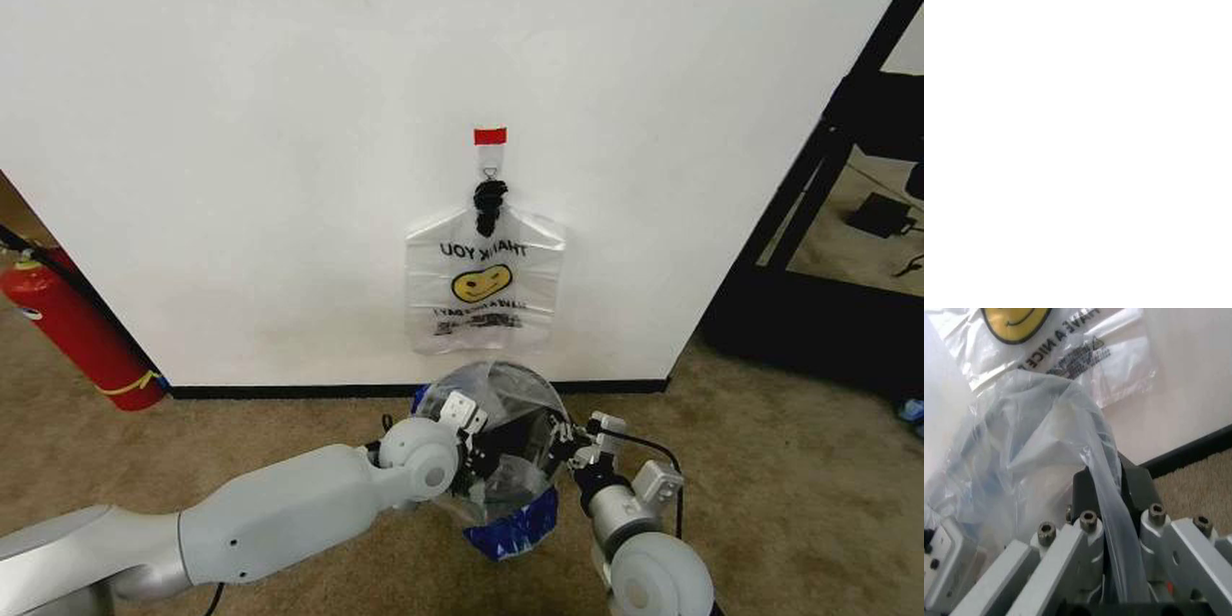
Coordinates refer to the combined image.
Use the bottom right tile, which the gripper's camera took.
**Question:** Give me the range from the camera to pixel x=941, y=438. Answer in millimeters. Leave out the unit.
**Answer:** 501

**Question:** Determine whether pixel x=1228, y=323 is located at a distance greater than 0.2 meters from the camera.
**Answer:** yes

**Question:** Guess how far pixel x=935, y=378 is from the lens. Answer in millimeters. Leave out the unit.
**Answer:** 416

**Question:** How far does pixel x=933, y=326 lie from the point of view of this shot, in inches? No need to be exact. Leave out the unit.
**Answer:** 14

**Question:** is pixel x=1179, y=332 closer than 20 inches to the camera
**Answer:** yes

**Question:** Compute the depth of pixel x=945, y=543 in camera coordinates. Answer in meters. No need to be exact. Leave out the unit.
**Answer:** 0.15

